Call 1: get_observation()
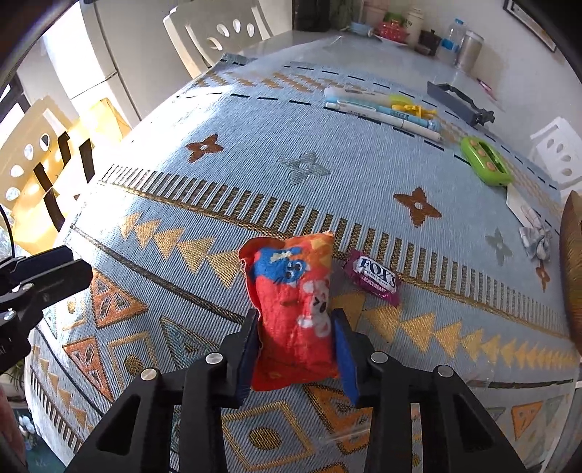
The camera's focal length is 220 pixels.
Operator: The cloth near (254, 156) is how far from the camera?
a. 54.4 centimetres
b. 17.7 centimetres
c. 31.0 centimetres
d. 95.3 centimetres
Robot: b
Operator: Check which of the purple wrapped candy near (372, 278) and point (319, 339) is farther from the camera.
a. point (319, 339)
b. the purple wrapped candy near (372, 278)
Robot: b
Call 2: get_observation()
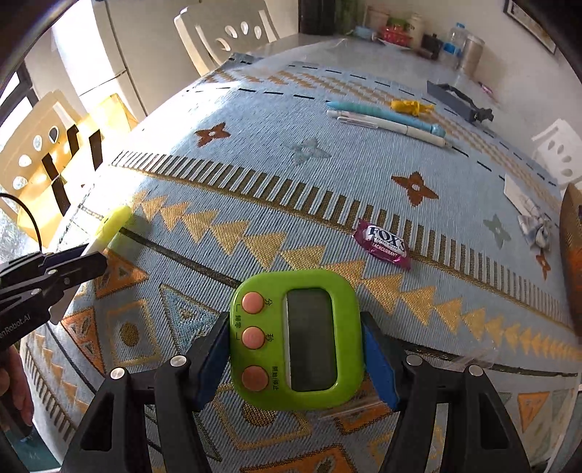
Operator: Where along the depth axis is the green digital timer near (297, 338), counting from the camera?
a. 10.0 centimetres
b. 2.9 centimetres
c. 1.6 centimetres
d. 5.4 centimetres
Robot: a
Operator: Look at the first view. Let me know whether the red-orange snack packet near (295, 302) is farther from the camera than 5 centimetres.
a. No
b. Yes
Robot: b
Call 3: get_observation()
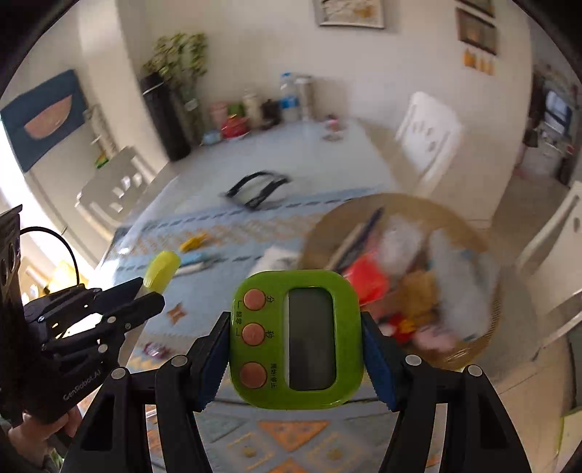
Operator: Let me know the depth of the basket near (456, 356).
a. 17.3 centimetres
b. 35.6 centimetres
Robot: a
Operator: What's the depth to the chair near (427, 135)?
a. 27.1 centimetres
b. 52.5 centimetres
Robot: b
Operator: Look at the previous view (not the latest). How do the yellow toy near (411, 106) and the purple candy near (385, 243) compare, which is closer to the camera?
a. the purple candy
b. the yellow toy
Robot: a
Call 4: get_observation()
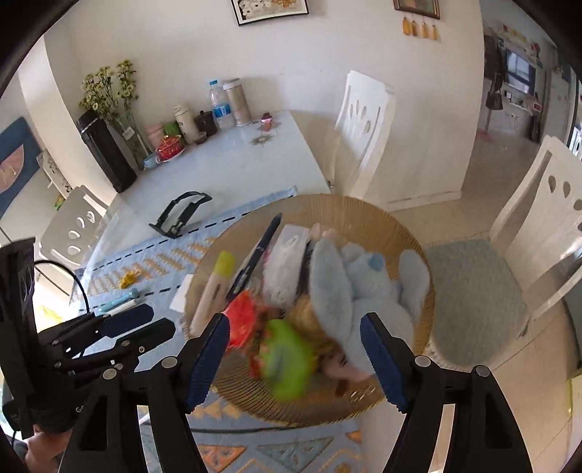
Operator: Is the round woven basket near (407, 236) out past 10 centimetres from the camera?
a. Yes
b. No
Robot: a
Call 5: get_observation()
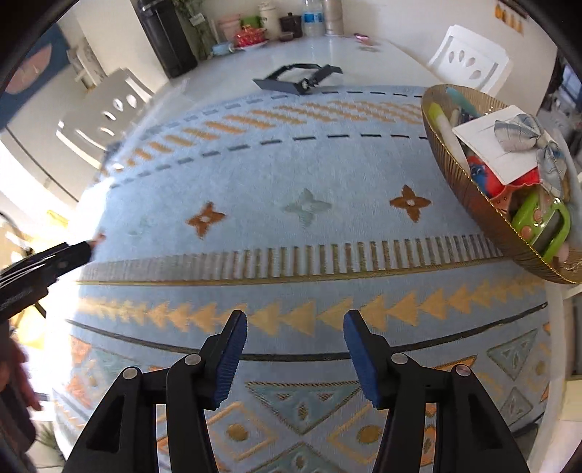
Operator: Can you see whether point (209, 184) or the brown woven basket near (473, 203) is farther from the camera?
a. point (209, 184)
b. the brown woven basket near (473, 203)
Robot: a
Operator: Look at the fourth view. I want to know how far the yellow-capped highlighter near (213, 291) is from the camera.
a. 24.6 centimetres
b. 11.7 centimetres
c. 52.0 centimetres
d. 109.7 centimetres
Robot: a
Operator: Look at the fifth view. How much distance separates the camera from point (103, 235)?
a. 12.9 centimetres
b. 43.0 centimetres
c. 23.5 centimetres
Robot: c
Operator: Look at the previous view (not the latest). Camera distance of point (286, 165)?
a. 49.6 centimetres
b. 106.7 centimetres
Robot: a
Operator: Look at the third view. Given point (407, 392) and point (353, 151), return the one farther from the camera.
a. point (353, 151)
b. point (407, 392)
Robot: a
